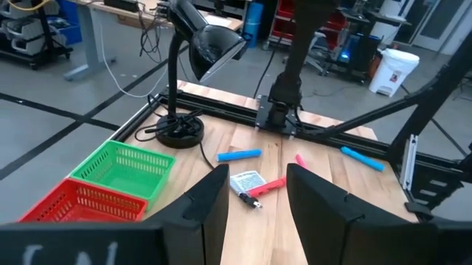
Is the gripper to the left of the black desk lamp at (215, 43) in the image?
no
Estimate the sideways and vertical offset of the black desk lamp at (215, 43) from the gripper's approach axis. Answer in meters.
0.054 left / 0.065 up
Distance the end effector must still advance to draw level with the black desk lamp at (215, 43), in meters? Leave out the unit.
0.384
